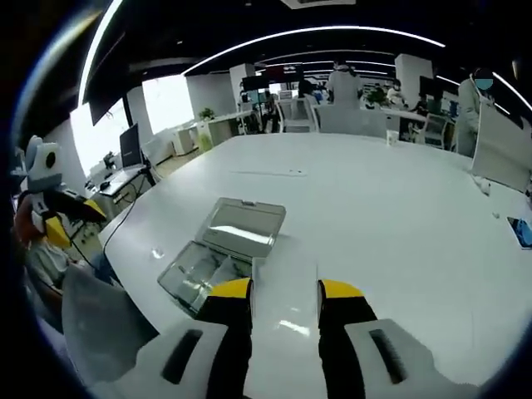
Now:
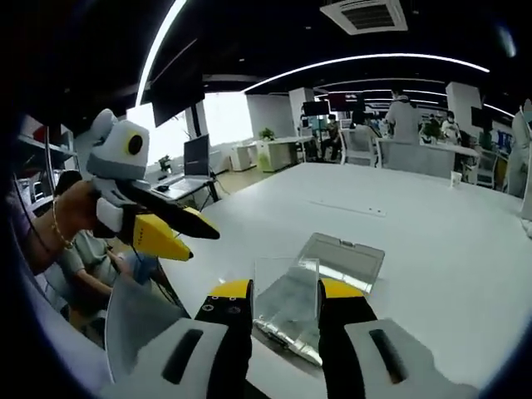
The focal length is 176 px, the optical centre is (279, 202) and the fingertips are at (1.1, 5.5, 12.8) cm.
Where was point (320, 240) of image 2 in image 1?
[225, 204]
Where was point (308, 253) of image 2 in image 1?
[216, 219]
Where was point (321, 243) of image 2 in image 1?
[226, 206]
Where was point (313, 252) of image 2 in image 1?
[220, 216]
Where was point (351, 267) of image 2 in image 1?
[252, 225]
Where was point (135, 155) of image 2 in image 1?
[52, 168]
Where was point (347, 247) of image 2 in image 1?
[249, 207]
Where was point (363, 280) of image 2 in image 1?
[266, 236]
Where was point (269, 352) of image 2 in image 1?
[185, 316]
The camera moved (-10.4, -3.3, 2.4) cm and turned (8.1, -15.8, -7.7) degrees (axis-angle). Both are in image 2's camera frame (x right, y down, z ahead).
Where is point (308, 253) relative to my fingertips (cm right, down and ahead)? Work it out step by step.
Match in image 1: (216, 219)
Lens distortion: too large to triangulate
Depth ≈ 35.0 cm
Right of the camera ≈ 6.1 cm
Down from the camera ≈ 10.7 cm
Offset = (right, down, depth) − fingertips = (6.1, 10.7, 35.0) − (1.1, 5.5, 12.8) = (5.0, 5.2, 22.2) cm
Between the fingers? no
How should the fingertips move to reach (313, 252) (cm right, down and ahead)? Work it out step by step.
Match in image 1: (220, 216)
Lens distortion: too large to triangulate
Depth ≈ 34.9 cm
Right of the camera ≈ 7.2 cm
Down from the camera ≈ 10.3 cm
Offset = (right, down, depth) − fingertips = (7.2, 10.3, 34.9) − (1.1, 5.5, 12.8) = (6.1, 4.8, 22.1) cm
Between the fingers? no
